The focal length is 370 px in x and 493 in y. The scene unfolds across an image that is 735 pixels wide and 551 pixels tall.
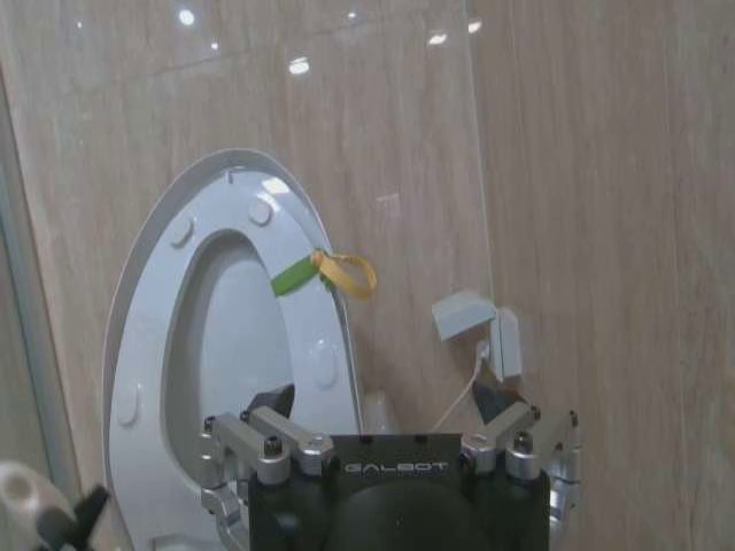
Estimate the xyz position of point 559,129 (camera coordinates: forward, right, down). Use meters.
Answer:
(0.468, 0.238, -0.145)

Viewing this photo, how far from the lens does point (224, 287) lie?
607 millimetres

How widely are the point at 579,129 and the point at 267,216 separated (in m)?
0.426

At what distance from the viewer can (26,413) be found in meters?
0.832

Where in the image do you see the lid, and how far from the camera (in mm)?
(149, 333), 556 mm

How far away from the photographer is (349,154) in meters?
0.833

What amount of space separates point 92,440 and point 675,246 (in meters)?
1.059

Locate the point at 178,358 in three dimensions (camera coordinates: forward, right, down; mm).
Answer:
(583, -303, 90)

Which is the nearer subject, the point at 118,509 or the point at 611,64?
the point at 611,64

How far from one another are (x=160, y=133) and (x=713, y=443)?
98.7 centimetres

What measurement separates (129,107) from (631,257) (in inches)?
38.49

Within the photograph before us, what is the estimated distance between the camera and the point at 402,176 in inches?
32.50

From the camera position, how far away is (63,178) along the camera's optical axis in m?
0.842

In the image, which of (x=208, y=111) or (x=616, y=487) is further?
(x=208, y=111)

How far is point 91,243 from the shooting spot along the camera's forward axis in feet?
2.748

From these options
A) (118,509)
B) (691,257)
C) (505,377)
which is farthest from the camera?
(505,377)

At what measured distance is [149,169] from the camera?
32.96 inches

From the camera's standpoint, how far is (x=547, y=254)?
21.13 inches
